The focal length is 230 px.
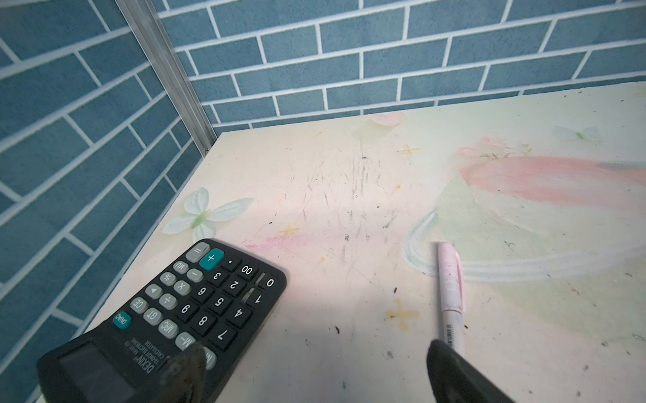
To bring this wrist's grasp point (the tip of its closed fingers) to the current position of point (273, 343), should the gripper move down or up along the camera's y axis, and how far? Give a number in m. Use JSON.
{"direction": "down", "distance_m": 0.040}

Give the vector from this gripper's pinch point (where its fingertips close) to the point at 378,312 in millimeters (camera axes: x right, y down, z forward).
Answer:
(51, 18, 86)

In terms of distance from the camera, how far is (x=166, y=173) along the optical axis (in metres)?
0.402

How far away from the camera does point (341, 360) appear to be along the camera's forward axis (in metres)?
0.163

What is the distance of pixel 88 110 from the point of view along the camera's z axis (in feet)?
0.964

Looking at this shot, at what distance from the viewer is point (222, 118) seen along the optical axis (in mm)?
446

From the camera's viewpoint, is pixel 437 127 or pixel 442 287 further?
pixel 437 127

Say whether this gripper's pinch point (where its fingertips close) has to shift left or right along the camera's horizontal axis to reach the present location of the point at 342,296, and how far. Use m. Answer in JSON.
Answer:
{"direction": "right", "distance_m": 0.025}

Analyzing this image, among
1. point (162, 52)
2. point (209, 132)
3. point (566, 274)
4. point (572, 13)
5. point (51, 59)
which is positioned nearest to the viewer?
point (566, 274)

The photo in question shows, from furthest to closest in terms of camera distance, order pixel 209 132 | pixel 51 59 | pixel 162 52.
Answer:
pixel 209 132 > pixel 162 52 > pixel 51 59

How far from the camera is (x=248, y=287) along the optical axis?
20.0 cm

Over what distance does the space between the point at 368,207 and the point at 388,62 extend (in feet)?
0.796

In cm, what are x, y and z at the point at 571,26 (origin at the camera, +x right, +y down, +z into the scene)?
(33.9, -24.0, 30.0)

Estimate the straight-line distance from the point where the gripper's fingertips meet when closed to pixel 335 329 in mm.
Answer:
90

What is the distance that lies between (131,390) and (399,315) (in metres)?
0.193

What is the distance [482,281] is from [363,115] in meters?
0.324

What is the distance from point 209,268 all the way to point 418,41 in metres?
0.397

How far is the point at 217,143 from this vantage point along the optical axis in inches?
16.60

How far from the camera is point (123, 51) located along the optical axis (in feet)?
1.094

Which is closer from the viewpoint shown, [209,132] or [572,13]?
[572,13]

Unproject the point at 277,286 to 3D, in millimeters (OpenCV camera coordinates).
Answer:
(-32, 54, 198)

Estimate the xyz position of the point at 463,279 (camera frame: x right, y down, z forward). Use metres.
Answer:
(0.123, 0.046, 0.186)

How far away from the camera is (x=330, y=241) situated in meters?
0.233

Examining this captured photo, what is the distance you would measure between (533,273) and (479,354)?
0.270ft

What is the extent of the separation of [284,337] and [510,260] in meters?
0.197

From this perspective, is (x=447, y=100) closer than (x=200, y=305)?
No

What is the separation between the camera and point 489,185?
0.245 metres
